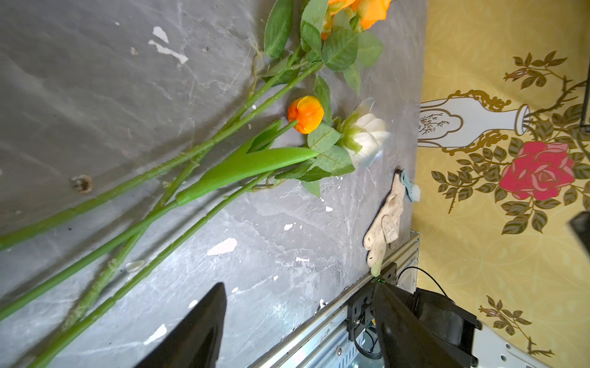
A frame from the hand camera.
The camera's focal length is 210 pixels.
Prompt: The orange rose stem at (68, 336): how do the jaws need to move on all three axes to get there?
Response: left by 12.9 centimeters, down by 4.0 centimeters, forward by 0.4 centimeters

